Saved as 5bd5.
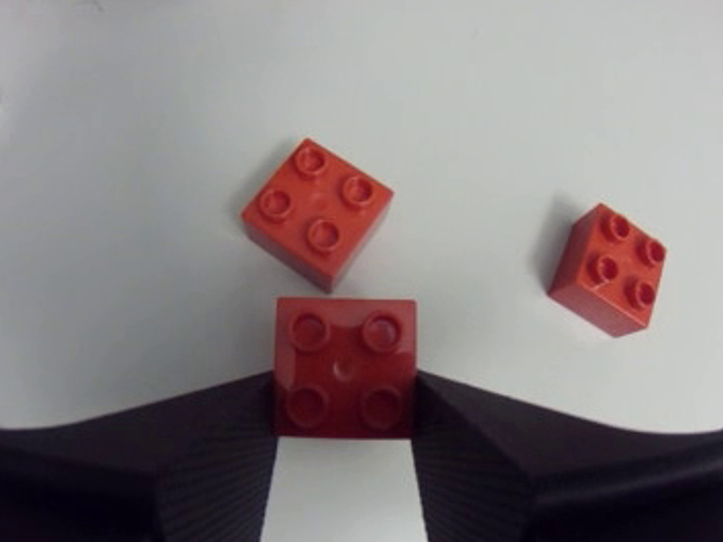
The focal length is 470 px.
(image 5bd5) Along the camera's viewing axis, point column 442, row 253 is 0.147 m out.
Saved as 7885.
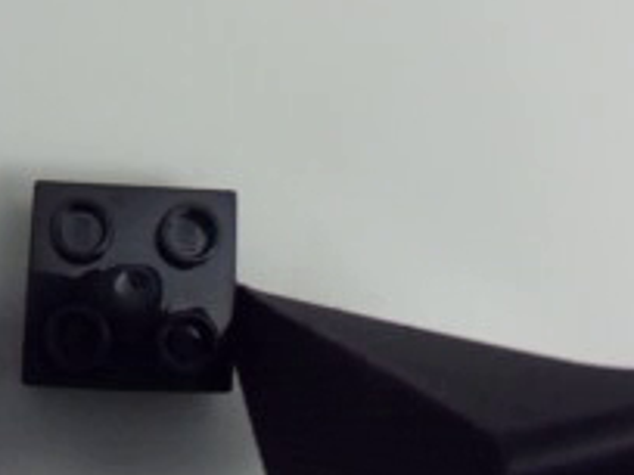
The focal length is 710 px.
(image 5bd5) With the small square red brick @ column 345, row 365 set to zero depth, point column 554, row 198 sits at 0.054 m.
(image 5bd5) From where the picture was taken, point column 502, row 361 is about 0.139 m away.
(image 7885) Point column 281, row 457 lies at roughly 0.111 m from the camera.
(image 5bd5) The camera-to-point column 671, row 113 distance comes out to 0.179 m.
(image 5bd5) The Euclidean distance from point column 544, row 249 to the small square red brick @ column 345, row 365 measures 0.087 m.
